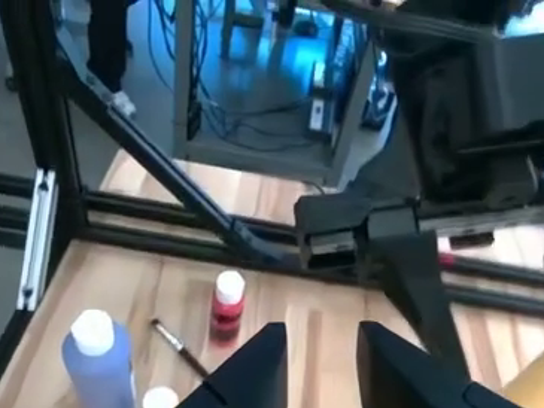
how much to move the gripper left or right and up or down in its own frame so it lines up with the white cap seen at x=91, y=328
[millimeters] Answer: 150 mm to the left / 109 mm down
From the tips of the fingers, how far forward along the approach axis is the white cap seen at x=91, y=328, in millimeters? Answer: Approx. 212 mm
